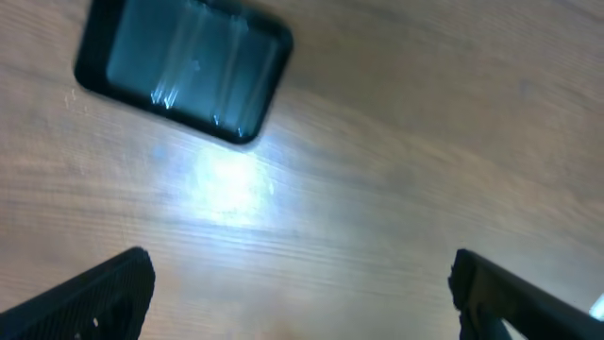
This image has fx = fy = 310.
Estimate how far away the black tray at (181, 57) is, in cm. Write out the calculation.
Actual size ~ 19.6 cm
Edges: (89, 18), (274, 87)
Apparent size = sqrt((274 - 89)**2 + (87 - 18)**2) = 197 px
Depth = focal length * actual size / apparent size = 310 * 19.6 / 197 = 30.8 cm
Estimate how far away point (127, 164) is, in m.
0.344
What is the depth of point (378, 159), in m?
0.382
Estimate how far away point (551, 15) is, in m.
0.371
